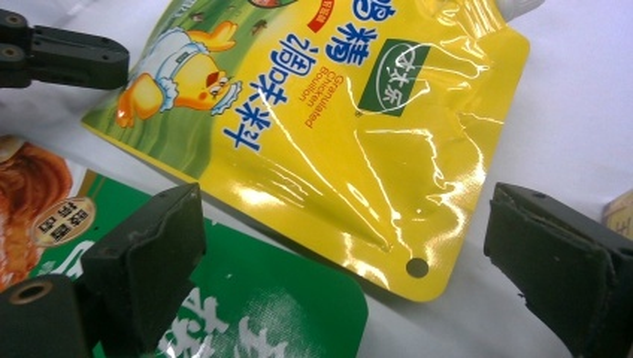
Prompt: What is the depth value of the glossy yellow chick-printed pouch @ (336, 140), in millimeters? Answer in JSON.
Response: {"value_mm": 127}

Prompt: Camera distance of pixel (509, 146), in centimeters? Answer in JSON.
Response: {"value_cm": 13.0}

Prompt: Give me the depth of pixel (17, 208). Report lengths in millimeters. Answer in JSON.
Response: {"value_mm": 145}

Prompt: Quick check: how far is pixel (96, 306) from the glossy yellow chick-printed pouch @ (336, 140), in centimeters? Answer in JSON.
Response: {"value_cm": 9.2}

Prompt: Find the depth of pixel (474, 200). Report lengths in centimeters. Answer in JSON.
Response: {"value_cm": 11.2}

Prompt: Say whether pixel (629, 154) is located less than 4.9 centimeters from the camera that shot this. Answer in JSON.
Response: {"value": false}

